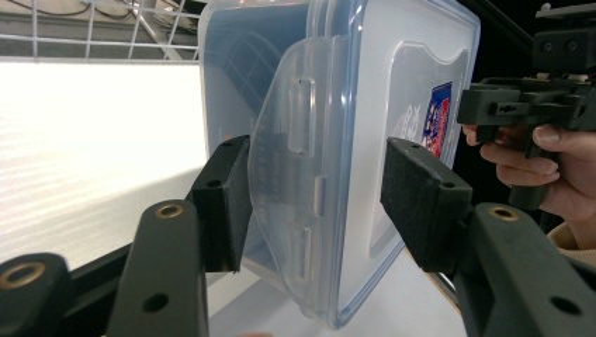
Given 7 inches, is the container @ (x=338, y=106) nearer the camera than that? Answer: yep
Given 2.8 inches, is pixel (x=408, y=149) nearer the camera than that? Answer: nope
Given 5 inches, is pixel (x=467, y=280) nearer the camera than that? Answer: yep
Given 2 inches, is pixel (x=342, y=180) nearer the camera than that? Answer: nope
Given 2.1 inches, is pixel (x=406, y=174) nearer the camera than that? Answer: nope
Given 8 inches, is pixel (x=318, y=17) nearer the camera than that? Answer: yep
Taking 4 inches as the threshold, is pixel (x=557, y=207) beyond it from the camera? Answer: yep
